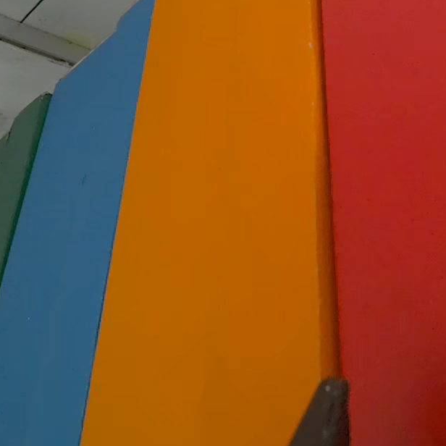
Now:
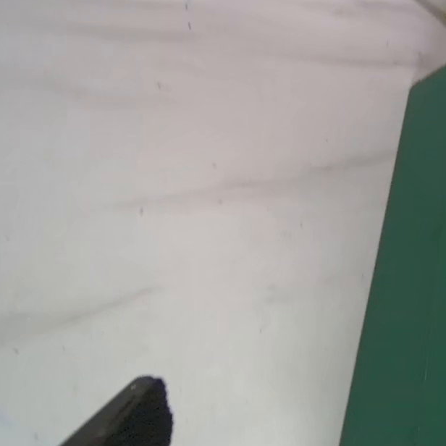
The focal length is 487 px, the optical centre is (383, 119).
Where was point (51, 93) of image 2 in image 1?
out of view
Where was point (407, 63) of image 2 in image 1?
out of view
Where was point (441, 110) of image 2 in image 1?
out of view
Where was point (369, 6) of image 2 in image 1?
out of view
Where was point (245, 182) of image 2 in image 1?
out of view
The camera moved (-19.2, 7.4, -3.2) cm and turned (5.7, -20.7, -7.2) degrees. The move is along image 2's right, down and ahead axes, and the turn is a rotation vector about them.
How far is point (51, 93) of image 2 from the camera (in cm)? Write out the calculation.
In image 1: out of view, so can't triangulate
Depth by eye ≈ 27.8 cm
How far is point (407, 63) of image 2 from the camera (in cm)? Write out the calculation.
In image 1: out of view, so can't triangulate
Depth by eye ≈ 49.8 cm
